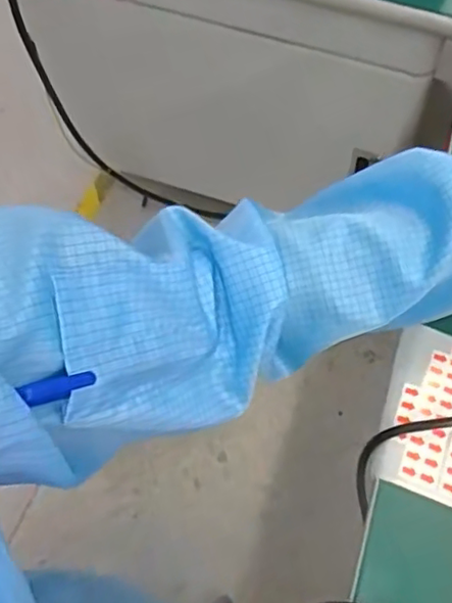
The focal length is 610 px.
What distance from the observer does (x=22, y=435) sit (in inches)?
10.52

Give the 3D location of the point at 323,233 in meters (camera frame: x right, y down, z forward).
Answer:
(0.062, -0.043, 0.382)

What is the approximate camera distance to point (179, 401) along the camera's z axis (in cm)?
36.5

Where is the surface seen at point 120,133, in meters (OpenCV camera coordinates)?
(-0.183, -0.297, 1.084)

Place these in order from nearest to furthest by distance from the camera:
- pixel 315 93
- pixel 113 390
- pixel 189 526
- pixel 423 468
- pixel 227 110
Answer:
pixel 113 390
pixel 423 468
pixel 315 93
pixel 227 110
pixel 189 526

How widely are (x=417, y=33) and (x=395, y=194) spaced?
0.44 meters

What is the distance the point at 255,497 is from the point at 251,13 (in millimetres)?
783

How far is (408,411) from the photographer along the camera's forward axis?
16.25 inches

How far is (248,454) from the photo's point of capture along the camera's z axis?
1136 mm

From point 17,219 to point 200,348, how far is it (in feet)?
0.40

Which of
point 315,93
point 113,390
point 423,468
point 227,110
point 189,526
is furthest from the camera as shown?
point 189,526

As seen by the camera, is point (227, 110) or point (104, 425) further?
point (227, 110)

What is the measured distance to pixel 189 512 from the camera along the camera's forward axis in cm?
110.4

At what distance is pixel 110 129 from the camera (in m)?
1.08

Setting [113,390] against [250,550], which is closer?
[113,390]

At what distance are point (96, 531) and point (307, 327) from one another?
32.90 inches

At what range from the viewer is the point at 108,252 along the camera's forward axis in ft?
1.03

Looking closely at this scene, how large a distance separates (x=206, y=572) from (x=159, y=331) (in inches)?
32.33

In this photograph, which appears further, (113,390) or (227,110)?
(227,110)

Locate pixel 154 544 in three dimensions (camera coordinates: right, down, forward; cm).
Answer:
(-11.0, 38.9, 108.3)

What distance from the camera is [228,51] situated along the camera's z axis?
87.8 cm

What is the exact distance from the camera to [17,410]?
0.26 metres

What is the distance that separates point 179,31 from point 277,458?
0.73 m
